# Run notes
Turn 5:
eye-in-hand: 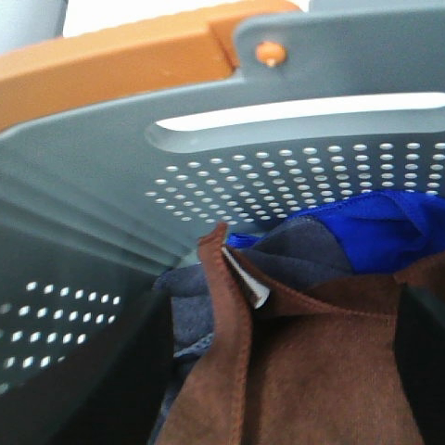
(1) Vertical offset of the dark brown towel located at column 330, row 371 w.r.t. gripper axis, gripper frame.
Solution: The dark brown towel located at column 330, row 371 is 6.1 centimetres down.
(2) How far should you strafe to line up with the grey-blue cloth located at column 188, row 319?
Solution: Probably 4.8 centimetres to the left.
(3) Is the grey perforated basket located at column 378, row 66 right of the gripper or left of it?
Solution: Pretty sure it's right.
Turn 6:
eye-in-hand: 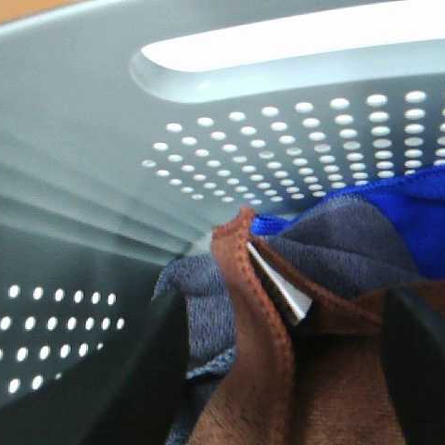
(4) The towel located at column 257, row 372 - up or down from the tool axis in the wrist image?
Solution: Camera frame says down.
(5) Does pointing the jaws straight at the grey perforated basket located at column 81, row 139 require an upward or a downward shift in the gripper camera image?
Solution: Nudge it up.
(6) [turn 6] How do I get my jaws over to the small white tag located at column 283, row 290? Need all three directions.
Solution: That's 0.0 centimetres to the right, 0.1 centimetres up and 1.3 centimetres forward.
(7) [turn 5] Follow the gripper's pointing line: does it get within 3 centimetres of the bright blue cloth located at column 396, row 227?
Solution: no
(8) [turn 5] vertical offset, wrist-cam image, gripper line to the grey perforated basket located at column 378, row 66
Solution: Around 6.2 centimetres up, I think.
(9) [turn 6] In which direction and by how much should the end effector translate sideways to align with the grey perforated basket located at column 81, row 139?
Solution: 6.2 centimetres to the left, roughly.
